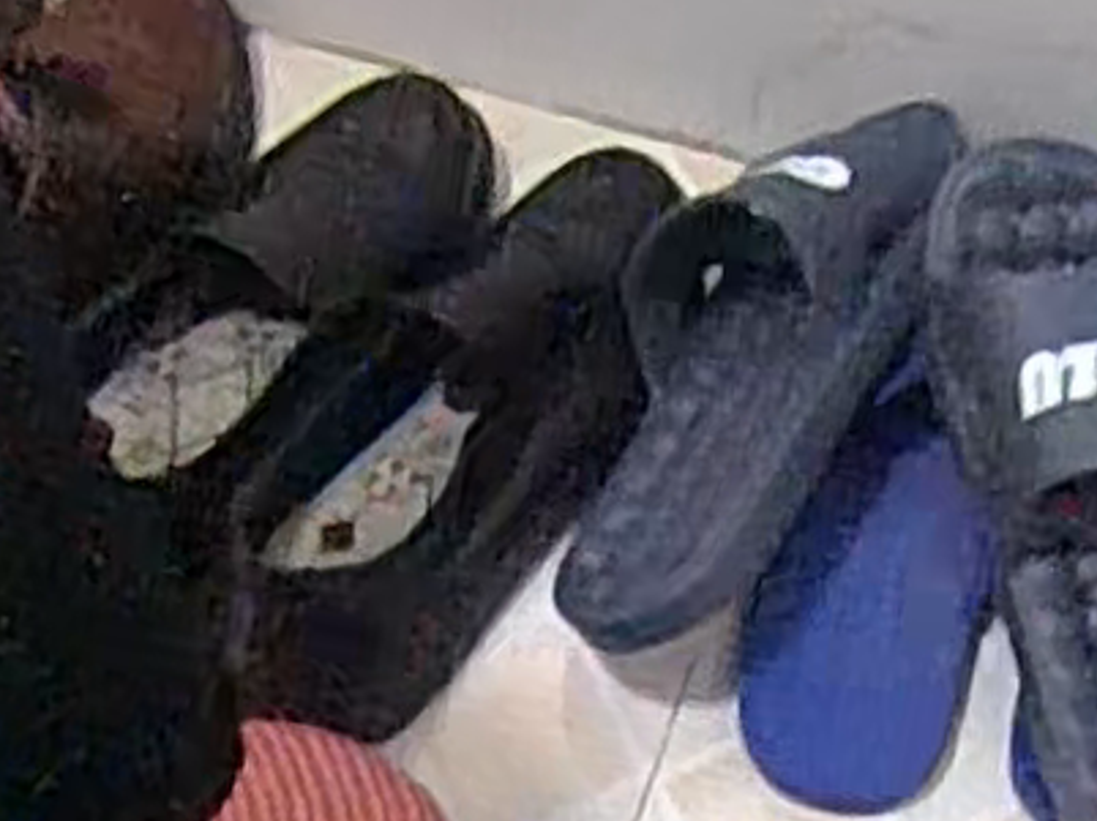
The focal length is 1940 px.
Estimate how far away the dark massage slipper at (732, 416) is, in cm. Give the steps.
Edges: (926, 103), (588, 649)
True size across the line of sight ≈ 25.9 cm
Apparent size = √((926 - 588)² + (649 - 103)²) = 642 px
Depth = focal length × true size / apparent size = 1940 × 25.9 / 642 = 78.3 cm
